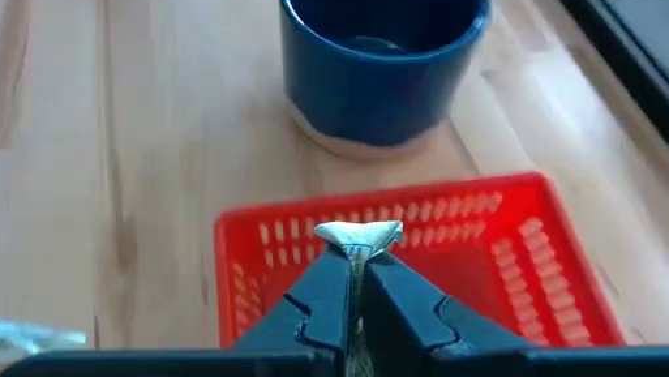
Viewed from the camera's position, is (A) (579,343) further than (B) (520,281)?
No

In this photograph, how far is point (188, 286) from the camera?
21.8 cm

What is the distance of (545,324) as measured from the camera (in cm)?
19.7

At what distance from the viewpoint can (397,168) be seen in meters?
0.261

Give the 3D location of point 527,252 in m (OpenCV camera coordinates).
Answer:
(0.093, 0.031, 0.207)

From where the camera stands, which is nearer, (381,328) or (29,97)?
(381,328)

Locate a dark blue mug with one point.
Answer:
(384, 46)

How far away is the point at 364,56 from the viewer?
187 mm

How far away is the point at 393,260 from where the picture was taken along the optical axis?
0.096 metres

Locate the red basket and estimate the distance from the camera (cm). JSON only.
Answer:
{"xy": [520, 255], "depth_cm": 21.1}

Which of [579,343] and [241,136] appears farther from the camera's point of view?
[241,136]

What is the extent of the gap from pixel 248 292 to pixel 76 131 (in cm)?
16.1

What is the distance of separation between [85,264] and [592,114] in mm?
328

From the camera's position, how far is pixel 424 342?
62 millimetres

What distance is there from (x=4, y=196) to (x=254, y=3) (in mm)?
214

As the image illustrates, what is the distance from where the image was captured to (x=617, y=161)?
0.274 m

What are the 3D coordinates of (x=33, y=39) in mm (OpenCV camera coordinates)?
(-213, -105, 292)

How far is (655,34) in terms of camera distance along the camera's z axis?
0.317 meters

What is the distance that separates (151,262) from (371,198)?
123 millimetres
